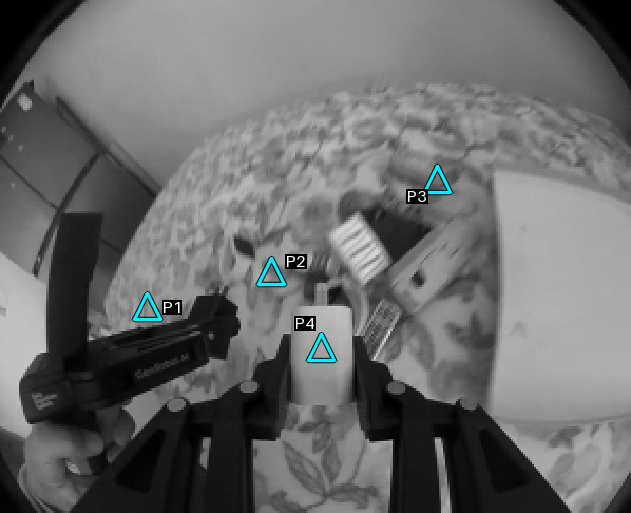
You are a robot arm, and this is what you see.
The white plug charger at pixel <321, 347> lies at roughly 0.10 m from the camera.
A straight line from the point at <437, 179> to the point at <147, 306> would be 0.51 m long.
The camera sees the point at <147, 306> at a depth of 0.38 m.
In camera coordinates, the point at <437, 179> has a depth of 0.21 m.
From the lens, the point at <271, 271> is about 0.27 m away.
